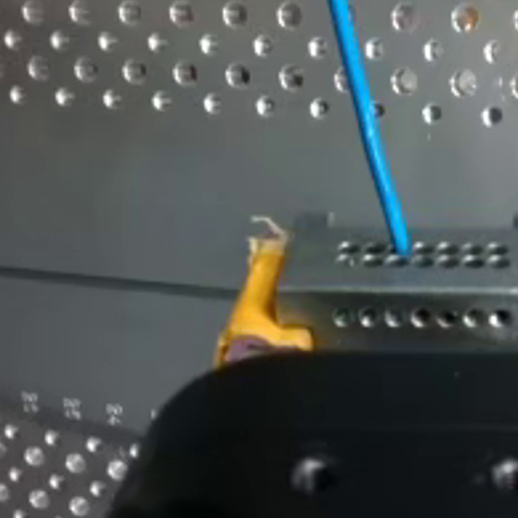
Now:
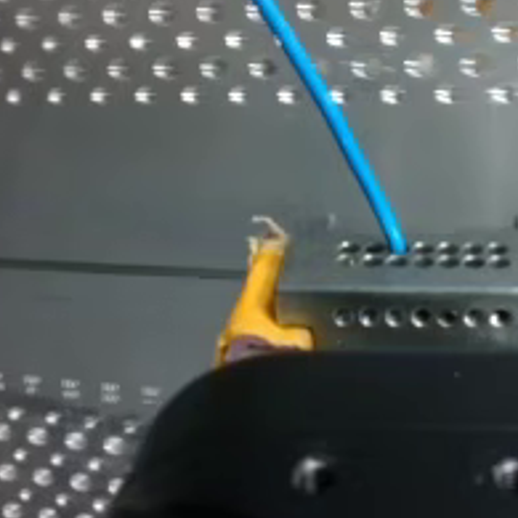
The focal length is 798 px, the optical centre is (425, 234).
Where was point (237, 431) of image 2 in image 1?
on the gripper
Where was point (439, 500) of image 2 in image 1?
on the gripper
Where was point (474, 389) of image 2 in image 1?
on the gripper
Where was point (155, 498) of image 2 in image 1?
on the gripper
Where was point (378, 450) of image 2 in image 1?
on the gripper
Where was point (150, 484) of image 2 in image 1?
on the gripper
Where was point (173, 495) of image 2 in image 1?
on the gripper
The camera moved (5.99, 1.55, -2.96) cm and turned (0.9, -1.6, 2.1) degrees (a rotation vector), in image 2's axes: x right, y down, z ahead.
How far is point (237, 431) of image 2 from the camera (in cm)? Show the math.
Same point in image 1: it moves with the camera, so can't triangulate
Depth by eye ≈ 7.9 cm
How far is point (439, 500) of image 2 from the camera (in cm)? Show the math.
Same point in image 1: it moves with the camera, so can't triangulate
Depth by eye ≈ 7.2 cm
